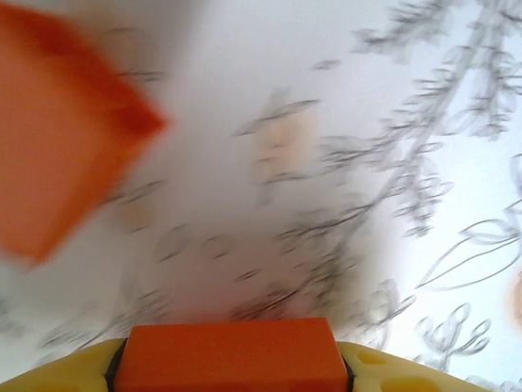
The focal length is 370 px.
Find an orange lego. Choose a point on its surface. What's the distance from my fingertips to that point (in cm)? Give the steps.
Where the fingertips would meet: at (230, 361), depth ≈ 9.4 cm
Orange lego: at (221, 386), depth ≈ 7.1 cm
Ahead = object depth - fingertip depth = 7.1 - 9.4 = -2.3 cm
Right of the fingertips ≈ -0.2 cm
Down from the fingertips ≈ -0.3 cm
Total distance = √(ahead² + right² + down²) = √((-2.3)² + (-0.2)² + (-0.3)²) = 2.3 cm
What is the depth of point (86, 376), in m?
0.073
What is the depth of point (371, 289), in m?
0.097
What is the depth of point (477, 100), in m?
0.078
